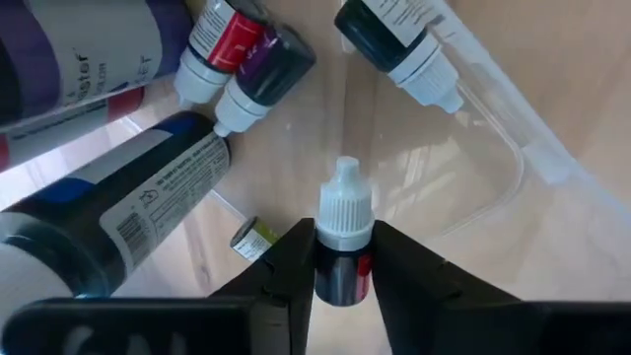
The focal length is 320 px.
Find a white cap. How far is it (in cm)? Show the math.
Position in the image: (345, 221)
Edges: (345, 157), (345, 250)
Apparent size = 250 - 157 = 93 px
Real size ≈ 2.6 cm
Distance = focal length · real size / apparent size = 320 · 2.6 / 93 = 8.9 cm
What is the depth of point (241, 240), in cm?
15.0
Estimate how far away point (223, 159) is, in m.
0.134
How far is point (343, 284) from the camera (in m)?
0.094
